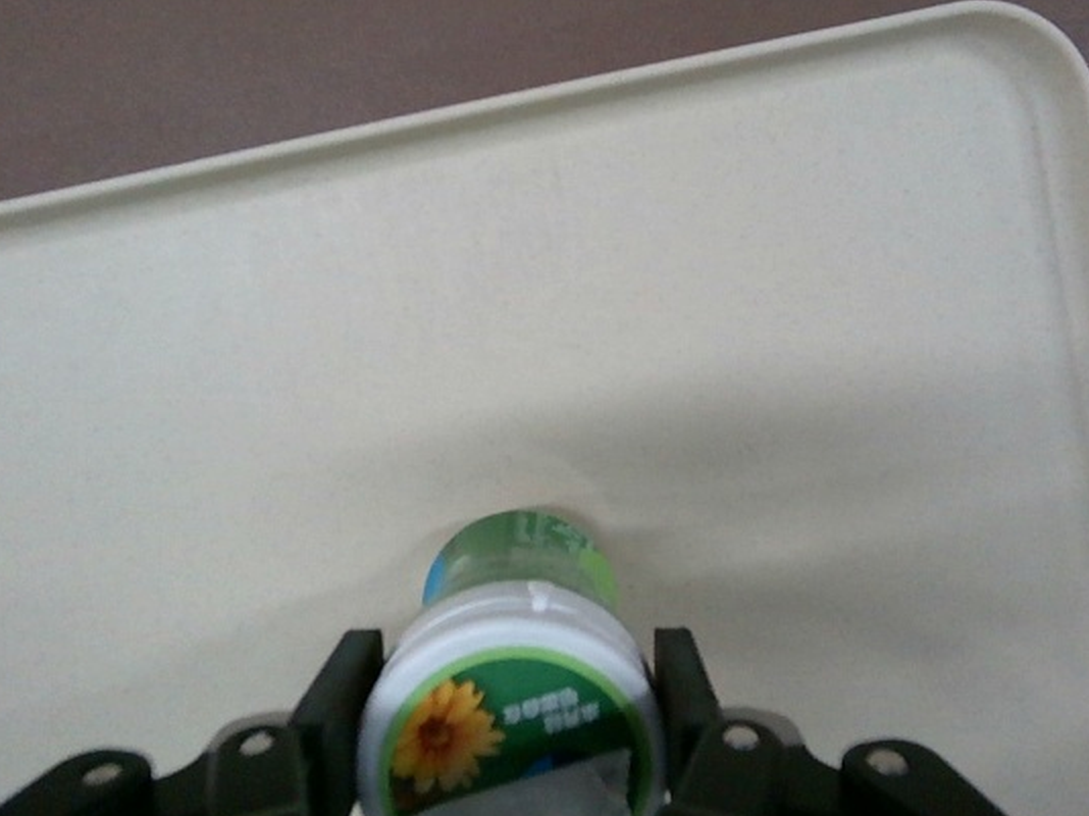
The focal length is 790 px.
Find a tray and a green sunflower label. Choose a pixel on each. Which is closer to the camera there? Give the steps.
Tray: pixel (771, 309), depth ≈ 22.4 cm
Green sunflower label: pixel (516, 753), depth ≈ 13.4 cm
Comparison: 13.4 < 22.4
Closer: green sunflower label
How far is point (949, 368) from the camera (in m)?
0.227
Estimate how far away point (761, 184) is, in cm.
22.1
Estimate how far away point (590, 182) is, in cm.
22.0
